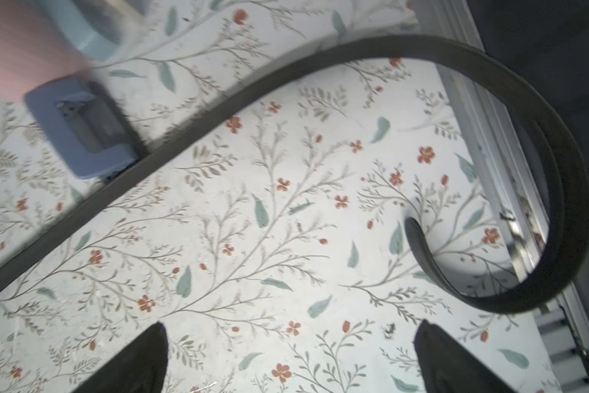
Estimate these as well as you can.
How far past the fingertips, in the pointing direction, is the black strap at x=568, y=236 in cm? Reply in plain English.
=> The forward distance from the fingertips along the approach axis to the black strap at x=568, y=236 is 13.1 cm.
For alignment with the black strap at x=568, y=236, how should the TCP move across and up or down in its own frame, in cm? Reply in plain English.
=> To center the black strap at x=568, y=236 on the tool axis, the gripper moves 24.5 cm to the right and 4.9 cm down.
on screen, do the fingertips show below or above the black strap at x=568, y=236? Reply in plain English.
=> In the 2D image, the fingertips are below the black strap at x=568, y=236.
